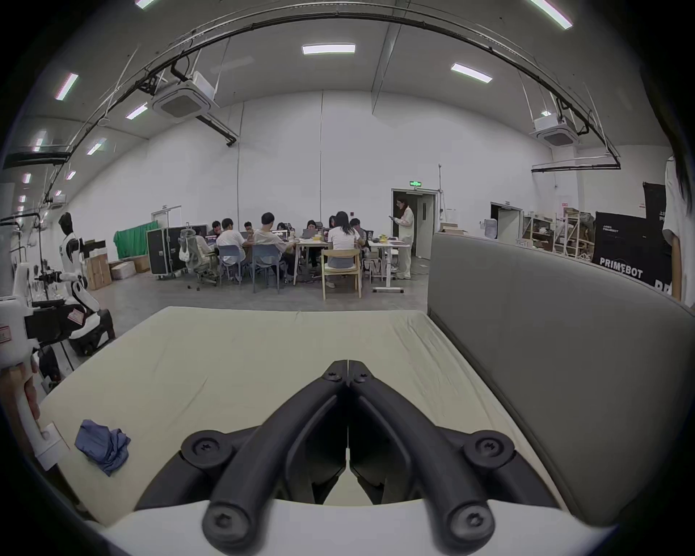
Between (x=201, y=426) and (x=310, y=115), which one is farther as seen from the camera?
(x=310, y=115)

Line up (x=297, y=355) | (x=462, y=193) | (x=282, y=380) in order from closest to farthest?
(x=282, y=380) → (x=297, y=355) → (x=462, y=193)

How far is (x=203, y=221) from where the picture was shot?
17.988ft

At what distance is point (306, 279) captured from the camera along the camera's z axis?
155.51 inches

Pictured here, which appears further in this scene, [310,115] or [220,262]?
[310,115]

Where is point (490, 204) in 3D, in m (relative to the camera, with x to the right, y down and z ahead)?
(5.024, -2.589, 5.792)

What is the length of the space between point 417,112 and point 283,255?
6.085 meters

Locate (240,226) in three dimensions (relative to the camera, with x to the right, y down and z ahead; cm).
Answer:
(-325.8, -158.9, 562.0)

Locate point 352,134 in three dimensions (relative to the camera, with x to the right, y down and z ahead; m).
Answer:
(0.158, -4.213, 5.098)

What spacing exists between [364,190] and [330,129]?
7.147ft

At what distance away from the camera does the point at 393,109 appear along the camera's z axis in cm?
488.5

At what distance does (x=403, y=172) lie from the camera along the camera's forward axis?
5.460 m

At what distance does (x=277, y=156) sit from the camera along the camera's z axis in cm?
515.8

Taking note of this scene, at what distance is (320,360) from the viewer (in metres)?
0.810

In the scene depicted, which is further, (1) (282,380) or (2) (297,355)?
(2) (297,355)

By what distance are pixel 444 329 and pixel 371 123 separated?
6.341 m

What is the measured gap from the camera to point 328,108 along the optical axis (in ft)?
15.794

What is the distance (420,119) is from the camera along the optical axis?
497.6 cm

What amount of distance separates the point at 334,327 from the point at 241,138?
267.76 inches

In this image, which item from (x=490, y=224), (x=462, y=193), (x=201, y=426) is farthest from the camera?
(x=462, y=193)

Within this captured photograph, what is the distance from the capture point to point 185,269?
4743mm

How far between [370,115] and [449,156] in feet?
9.199

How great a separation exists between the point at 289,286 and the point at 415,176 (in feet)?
15.991
